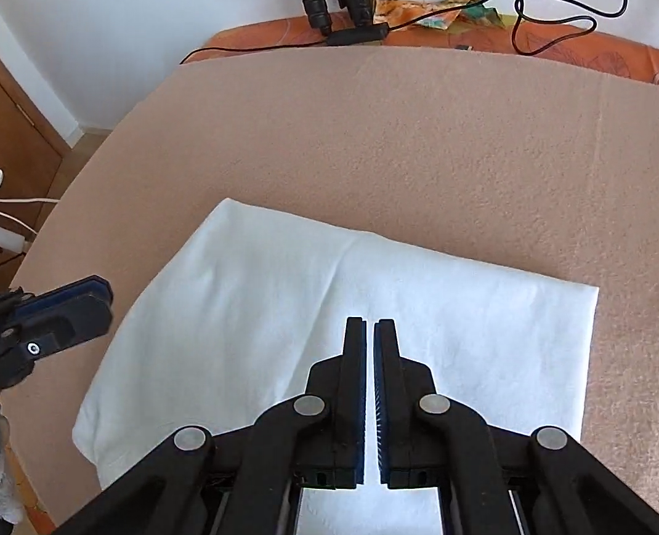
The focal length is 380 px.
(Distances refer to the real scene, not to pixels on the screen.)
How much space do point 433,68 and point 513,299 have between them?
0.724 ft

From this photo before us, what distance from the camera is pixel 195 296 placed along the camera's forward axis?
0.218m

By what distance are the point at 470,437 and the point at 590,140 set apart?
0.767 feet

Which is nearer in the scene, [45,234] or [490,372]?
[490,372]

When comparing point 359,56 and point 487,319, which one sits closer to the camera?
point 487,319

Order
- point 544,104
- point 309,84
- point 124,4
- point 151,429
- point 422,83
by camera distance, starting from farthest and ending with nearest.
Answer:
point 124,4 > point 309,84 > point 422,83 > point 544,104 > point 151,429

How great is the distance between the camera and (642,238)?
0.161 metres

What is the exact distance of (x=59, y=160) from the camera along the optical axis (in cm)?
129.2

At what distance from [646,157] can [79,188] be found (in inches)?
22.35

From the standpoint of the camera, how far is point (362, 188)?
240 mm

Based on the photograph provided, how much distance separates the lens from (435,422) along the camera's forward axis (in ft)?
0.235

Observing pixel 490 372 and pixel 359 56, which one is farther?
pixel 359 56

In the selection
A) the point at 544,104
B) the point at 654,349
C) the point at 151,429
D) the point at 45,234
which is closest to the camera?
the point at 654,349

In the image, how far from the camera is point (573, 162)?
0.653ft

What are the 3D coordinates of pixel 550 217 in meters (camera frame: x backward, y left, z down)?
(-0.188, -0.124, -0.027)

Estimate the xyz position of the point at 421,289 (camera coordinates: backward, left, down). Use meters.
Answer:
(-0.173, -0.042, 0.010)

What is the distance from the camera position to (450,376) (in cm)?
15.7

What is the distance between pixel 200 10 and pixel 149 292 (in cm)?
52.3

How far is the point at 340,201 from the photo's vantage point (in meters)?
0.240

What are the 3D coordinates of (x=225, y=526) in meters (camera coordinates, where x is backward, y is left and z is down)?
(-0.047, 0.017, 0.040)

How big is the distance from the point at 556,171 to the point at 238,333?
21.0cm

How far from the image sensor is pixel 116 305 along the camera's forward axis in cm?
26.1

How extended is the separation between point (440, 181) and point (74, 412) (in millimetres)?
308
